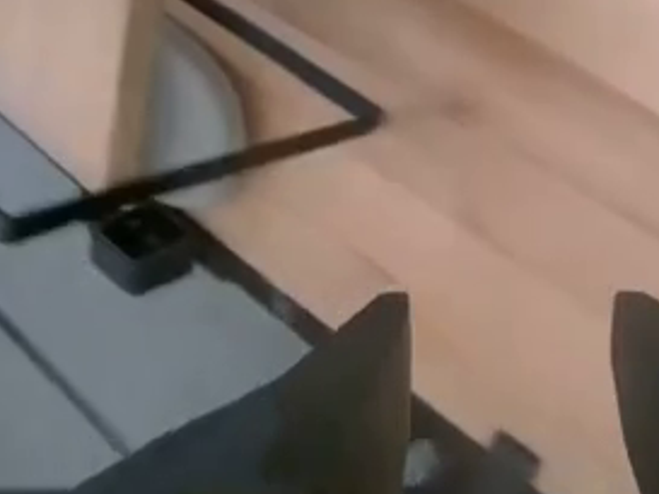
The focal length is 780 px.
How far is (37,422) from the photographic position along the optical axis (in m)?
3.08

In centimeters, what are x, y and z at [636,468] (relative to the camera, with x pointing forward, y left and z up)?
(9.4, -3.8, -2.7)

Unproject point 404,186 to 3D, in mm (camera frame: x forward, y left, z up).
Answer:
(376, -37, 29)

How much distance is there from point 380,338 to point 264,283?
38.8cm

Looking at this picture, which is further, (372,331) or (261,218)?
(261,218)

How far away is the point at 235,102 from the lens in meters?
0.43

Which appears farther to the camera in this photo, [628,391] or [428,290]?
[428,290]

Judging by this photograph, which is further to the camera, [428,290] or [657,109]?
[428,290]

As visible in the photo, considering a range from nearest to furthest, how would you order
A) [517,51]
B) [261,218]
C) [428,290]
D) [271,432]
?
1. [271,432]
2. [517,51]
3. [428,290]
4. [261,218]

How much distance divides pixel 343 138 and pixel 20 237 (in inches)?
5.90

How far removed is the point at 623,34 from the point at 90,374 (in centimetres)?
257.4

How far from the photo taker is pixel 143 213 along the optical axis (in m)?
0.49

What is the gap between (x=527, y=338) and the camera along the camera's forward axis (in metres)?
0.35

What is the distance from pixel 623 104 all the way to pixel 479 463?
0.20m

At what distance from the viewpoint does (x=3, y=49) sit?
28.2cm

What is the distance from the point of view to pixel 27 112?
0.28 meters

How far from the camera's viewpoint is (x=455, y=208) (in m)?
0.36

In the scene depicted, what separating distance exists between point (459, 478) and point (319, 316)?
11.6cm

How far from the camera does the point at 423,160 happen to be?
362 mm

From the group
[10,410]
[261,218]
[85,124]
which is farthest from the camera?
[10,410]

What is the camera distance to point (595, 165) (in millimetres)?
301

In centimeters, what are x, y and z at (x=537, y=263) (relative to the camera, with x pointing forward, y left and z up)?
(33.7, -9.2, -0.8)

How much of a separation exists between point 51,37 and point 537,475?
11.12 inches
